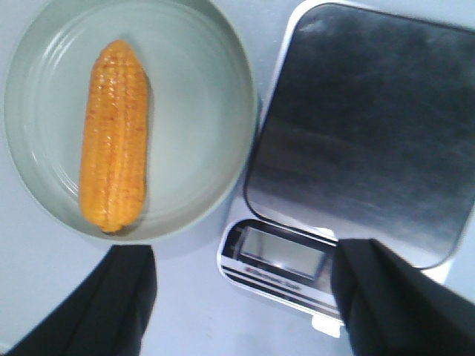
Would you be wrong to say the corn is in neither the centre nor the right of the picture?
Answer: no
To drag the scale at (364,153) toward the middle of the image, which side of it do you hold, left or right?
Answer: left
